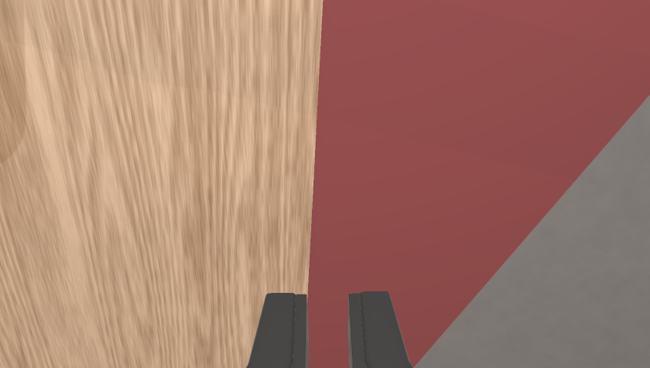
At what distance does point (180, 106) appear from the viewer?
26.2 cm

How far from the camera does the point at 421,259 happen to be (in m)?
0.32

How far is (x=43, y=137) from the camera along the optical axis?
0.876 ft

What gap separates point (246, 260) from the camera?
0.32 metres

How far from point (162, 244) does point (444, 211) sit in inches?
5.71

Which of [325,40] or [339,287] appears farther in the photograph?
[339,287]

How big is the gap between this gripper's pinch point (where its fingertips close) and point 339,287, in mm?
213

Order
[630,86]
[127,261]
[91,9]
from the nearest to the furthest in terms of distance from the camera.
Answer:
[91,9], [630,86], [127,261]

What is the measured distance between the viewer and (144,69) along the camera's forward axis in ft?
0.82

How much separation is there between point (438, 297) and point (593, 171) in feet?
3.74

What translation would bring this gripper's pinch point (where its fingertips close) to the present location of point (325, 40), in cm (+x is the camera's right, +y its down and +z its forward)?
(0.0, -8.6, 12.7)

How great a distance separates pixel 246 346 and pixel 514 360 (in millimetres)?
1538

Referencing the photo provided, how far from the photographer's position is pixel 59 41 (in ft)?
0.79

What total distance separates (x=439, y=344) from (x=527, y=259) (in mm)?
361

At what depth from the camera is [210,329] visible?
1.129 feet

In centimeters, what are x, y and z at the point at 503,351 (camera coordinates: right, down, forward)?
(50.4, 47.3, 168.7)

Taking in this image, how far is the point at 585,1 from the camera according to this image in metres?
0.24

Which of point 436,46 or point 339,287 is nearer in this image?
point 436,46

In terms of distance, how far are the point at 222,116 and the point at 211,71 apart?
0.071 feet

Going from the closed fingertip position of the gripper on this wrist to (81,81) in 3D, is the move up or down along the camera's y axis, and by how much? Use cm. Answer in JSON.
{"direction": "up", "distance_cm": 7.0}

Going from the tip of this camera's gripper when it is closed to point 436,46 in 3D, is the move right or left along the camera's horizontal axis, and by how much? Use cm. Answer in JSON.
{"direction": "right", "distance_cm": 4.6}

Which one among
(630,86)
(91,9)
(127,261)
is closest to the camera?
(91,9)

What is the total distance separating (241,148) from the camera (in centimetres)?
27.5

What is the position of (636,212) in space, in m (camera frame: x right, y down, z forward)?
(0.739, 0.068, 1.416)

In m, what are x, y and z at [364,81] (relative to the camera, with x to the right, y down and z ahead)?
(0.017, -0.044, 0.259)

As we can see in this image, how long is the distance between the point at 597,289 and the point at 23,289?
1.53m
